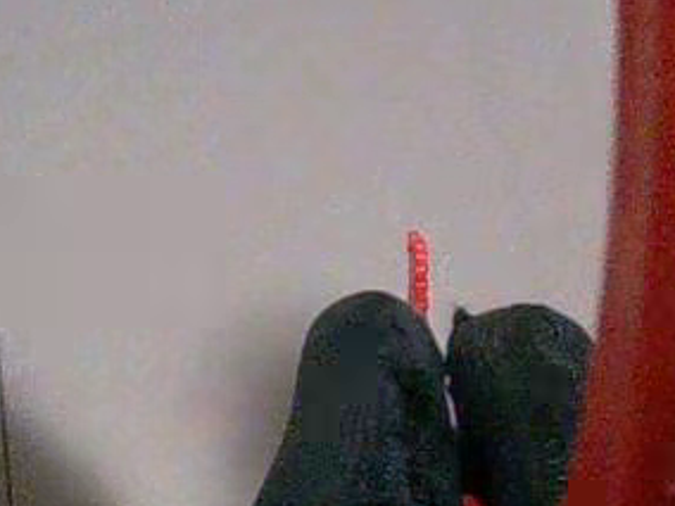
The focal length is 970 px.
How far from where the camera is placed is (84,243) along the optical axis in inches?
29.63

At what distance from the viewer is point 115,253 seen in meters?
0.747

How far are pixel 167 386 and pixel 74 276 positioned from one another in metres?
0.116

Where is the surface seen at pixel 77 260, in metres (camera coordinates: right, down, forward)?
(-0.199, 0.006, 0.749)

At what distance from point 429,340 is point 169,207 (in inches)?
27.05

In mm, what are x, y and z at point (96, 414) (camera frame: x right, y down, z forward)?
(-175, 118, 707)

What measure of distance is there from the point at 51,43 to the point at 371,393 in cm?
80.6

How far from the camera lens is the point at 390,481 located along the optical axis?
0.063 metres

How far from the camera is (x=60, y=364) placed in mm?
722

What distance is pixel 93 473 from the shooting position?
0.693 meters

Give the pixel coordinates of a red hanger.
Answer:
[652, 195]

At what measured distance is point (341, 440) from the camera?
6.7 cm

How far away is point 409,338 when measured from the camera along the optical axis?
0.080 m

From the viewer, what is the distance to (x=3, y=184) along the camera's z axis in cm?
77.6
